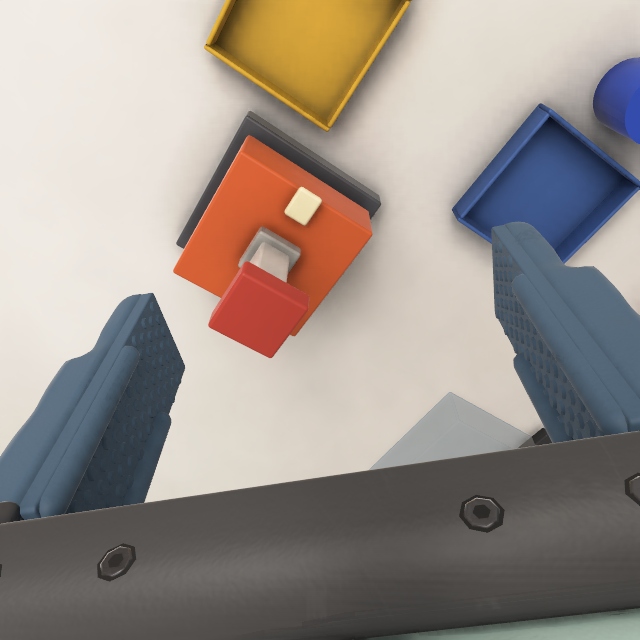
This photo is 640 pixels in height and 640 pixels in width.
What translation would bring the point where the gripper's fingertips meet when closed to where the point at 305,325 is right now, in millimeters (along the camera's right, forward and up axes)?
(-14, 298, -10)

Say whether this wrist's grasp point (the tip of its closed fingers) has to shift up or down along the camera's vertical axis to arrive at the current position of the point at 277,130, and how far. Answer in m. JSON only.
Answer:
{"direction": "up", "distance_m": 0.123}

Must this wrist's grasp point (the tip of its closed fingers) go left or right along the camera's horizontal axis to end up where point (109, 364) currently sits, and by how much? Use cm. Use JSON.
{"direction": "left", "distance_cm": 5.0}

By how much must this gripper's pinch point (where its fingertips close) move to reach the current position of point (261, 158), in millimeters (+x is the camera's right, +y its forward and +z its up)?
(-37, 164, 92)

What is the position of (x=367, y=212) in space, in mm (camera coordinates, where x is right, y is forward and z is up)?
(33, 362, 74)

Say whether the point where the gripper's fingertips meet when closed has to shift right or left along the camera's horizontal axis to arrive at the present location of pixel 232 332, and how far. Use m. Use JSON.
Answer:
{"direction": "left", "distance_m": 0.049}

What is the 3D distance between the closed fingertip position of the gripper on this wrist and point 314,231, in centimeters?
18.7

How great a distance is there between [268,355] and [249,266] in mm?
52

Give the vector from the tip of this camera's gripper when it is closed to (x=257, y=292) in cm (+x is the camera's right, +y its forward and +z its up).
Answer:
(-3.4, 11.5, 0.9)

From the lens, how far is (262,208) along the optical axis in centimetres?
32.5

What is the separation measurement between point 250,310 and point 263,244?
0.064m

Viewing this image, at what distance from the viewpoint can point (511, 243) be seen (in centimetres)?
13.0

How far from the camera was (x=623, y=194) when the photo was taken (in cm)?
37.0

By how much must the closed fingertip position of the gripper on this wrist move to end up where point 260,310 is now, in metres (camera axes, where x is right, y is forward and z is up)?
(-0.033, 0.121, 0.000)

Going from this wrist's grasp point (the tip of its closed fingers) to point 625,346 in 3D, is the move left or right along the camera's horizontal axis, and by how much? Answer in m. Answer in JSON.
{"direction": "right", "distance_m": 0.050}

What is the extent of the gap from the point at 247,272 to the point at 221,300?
0.084ft

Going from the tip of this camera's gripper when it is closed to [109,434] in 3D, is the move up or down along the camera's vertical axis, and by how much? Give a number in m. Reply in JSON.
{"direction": "down", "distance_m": 0.030}

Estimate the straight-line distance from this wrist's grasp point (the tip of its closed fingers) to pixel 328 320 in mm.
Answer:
295

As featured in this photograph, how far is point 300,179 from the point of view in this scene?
33.0 cm

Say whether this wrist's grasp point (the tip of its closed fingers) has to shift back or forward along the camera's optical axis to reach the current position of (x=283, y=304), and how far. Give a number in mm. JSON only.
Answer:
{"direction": "forward", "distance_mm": 119}
